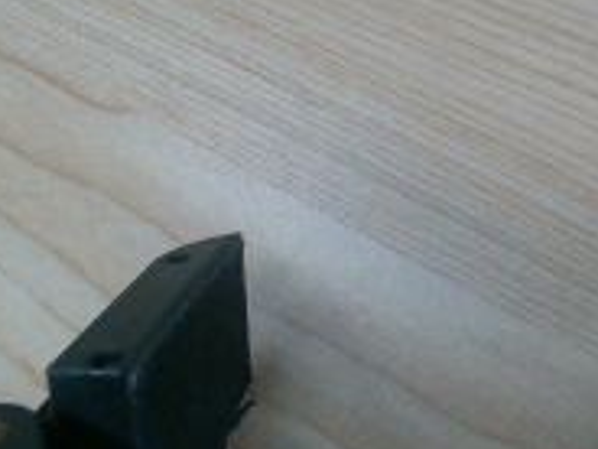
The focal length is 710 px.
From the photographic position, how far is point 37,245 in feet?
0.410

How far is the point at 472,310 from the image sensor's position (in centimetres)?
10.7

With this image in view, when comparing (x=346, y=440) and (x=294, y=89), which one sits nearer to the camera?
(x=346, y=440)

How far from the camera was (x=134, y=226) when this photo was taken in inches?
4.89

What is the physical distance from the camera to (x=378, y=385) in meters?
0.103

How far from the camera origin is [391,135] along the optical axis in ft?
0.415

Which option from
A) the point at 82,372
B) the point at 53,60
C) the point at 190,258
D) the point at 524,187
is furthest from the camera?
the point at 53,60

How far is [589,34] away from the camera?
5.22 inches

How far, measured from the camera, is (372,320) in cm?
10.9

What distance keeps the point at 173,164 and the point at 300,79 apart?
2.8 centimetres

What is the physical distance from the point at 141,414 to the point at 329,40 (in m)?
0.093

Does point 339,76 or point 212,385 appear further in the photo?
point 339,76

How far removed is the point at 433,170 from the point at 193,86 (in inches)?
1.94

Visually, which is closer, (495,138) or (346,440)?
(346,440)

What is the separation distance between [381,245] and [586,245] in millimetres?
33

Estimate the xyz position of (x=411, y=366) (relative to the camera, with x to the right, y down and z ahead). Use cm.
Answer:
(1.7, 2.1, 10.4)

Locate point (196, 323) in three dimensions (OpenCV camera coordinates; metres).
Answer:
(-0.011, 0.011, 0.079)

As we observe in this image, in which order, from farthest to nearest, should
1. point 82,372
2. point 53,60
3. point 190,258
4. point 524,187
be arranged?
point 53,60
point 524,187
point 190,258
point 82,372

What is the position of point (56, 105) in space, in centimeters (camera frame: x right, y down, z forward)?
(-4.4, -2.2, 14.1)

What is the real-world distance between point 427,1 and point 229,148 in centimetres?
5.1

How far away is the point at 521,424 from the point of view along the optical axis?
0.097 meters

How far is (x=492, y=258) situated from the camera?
0.111 metres
